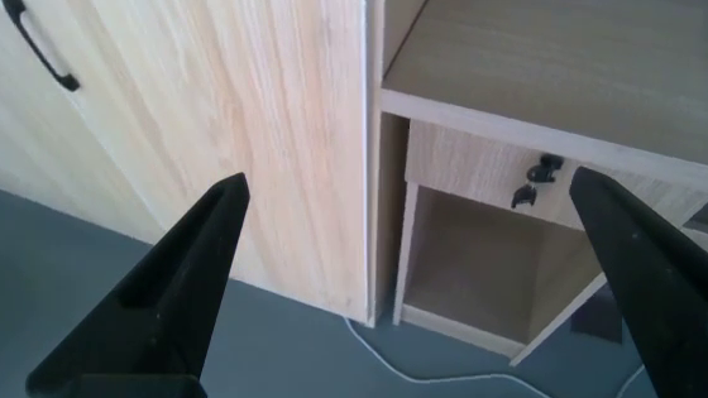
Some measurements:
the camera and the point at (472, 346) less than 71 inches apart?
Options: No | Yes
Yes
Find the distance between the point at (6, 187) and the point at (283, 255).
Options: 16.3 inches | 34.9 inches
34.9 inches
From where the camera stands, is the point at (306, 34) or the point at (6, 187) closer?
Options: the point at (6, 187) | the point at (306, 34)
the point at (306, 34)
